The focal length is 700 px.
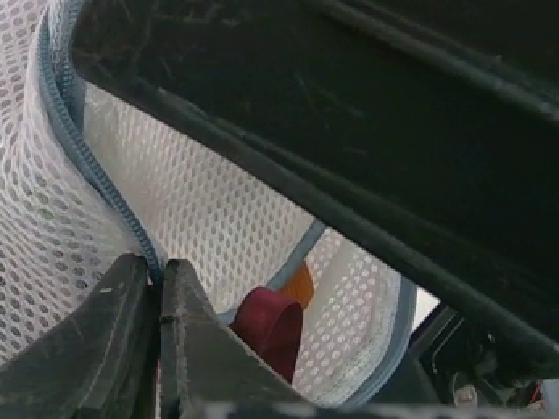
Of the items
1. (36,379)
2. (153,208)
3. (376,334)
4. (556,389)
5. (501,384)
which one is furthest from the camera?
(556,389)

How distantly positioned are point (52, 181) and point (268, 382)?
0.284 ft

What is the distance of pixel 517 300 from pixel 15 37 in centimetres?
13.4

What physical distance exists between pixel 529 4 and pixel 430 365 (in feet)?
1.312

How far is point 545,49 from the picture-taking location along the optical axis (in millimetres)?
85

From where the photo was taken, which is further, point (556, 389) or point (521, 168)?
point (556, 389)

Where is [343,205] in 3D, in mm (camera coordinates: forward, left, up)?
(93, -8, 1)

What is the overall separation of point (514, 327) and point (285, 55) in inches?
1.70

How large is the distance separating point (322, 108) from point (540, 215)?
29mm

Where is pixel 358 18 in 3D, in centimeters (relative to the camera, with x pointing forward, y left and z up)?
(8.7, -0.9, 2.3)

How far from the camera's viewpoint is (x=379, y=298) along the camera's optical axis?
0.237 meters

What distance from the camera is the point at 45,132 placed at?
14.0 centimetres

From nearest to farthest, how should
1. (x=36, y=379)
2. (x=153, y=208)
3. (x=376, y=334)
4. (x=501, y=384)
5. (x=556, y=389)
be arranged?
(x=36, y=379) → (x=153, y=208) → (x=376, y=334) → (x=501, y=384) → (x=556, y=389)

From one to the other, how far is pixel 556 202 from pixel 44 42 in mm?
97

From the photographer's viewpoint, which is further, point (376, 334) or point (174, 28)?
point (376, 334)

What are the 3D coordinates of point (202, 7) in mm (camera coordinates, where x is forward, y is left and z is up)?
(92, 10, 27)

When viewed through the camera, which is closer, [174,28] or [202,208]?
[174,28]

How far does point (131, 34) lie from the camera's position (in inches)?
3.72

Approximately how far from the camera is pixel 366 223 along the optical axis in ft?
0.302

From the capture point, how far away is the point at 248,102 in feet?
0.310

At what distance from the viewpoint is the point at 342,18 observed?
8.7cm

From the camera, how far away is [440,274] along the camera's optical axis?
0.089 metres

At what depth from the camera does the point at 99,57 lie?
0.096 meters
